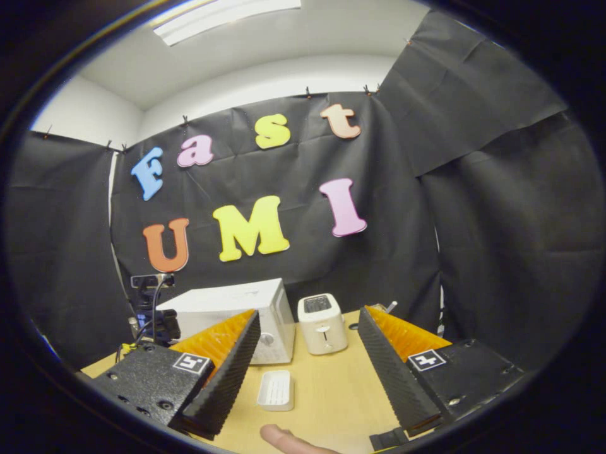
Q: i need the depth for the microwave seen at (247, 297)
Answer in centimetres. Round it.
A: 57 centimeters
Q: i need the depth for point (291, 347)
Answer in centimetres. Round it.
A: 55 centimeters
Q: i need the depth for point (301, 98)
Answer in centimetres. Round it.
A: 107 centimeters
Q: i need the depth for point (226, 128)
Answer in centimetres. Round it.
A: 103 centimeters
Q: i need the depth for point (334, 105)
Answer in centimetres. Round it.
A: 106 centimeters
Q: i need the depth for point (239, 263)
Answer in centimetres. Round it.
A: 97 centimeters
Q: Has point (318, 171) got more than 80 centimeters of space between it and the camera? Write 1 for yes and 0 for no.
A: 1
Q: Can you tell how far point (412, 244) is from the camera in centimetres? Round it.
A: 97 centimeters
